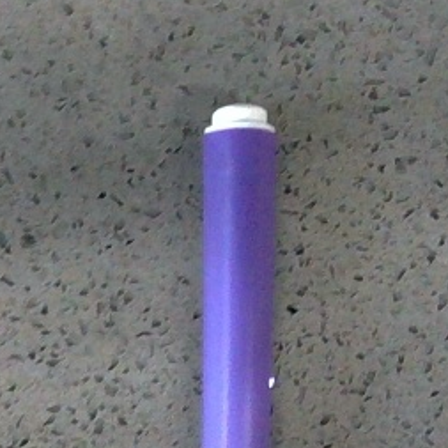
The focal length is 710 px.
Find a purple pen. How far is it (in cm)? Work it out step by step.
Pixel: (241, 144)
Opposite edges: (205, 399), (270, 399)
Size in pixels = 270 − 205 = 65 px
Actual size ≈ 1.5 cm
Distance from the camera = focal length × actual size ÷ size in pixels = 710 × 1.5 ÷ 65 = 16.4 cm
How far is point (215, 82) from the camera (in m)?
0.166
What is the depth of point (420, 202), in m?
0.166
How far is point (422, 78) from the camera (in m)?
0.166
